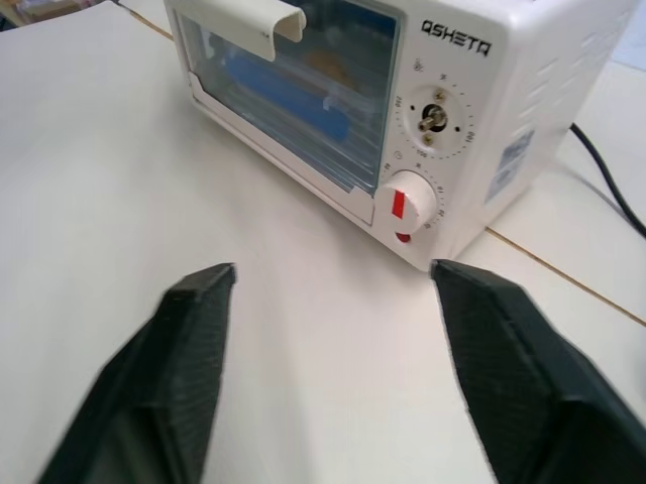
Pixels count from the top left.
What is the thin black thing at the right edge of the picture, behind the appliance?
A power cord
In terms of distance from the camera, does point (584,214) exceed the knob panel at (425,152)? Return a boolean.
True
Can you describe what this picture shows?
A white toaster oven with one knob missing sits on a pale tabletop, with two dark gripper fingers reaching in from the bottom of the view.
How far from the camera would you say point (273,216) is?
It's roughly 34.2 cm from the lens.
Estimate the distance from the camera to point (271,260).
31.1 cm from the camera.
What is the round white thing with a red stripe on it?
It is a control knob.
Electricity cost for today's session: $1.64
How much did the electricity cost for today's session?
$1.64
